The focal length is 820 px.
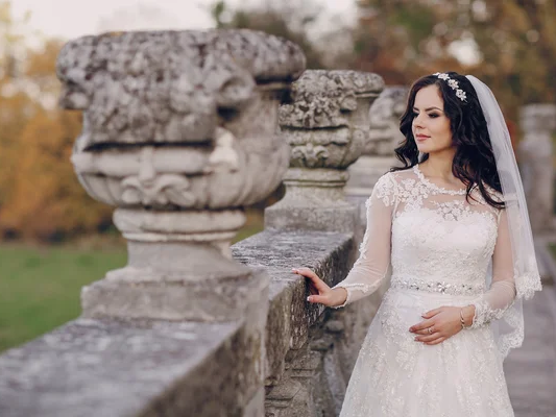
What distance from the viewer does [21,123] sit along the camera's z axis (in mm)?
20234

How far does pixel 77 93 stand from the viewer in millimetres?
1940

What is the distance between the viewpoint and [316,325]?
3365mm

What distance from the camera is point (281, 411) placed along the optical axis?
279 cm

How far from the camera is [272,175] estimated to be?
2.07 meters

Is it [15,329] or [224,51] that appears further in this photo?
[15,329]

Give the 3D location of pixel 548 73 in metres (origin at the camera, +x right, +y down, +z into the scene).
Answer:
(5.87, -2.93, 17.78)

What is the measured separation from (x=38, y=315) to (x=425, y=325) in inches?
420

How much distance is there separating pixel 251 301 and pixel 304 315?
0.78m

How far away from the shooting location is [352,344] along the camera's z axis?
163 inches

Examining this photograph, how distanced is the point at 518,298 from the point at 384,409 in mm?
743

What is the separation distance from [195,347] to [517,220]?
1.85m

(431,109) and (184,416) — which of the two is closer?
(184,416)

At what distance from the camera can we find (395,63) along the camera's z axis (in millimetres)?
19586

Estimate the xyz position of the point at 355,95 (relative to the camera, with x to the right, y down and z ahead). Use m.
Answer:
(0.36, -0.53, 3.83)

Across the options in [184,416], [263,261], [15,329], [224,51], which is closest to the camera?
[184,416]

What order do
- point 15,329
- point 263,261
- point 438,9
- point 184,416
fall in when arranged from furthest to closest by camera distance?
point 438,9 > point 15,329 > point 263,261 > point 184,416

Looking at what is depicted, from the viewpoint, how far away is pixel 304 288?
280cm

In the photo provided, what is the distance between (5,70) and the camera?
21.2 meters

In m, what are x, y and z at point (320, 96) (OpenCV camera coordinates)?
(0.20, -0.52, 3.79)

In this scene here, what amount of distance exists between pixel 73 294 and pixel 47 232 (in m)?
6.61

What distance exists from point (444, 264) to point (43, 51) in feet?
59.8

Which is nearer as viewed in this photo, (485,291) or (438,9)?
(485,291)
